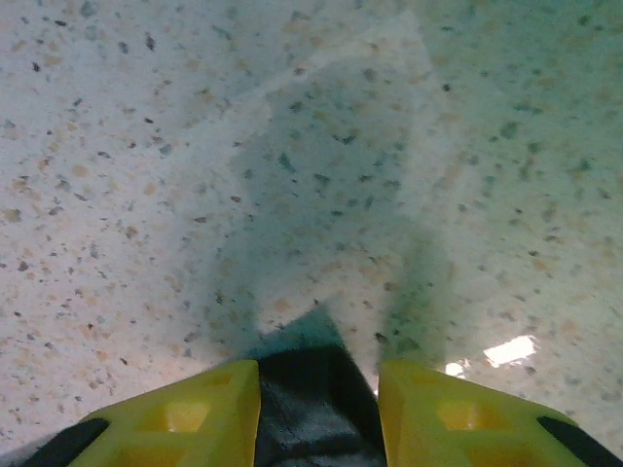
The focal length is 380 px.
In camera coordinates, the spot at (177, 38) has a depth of 7.8 cm.
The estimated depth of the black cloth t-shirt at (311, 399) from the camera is 9.3 cm.
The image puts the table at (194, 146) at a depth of 8.4 cm.
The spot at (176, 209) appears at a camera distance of 8.8 cm.
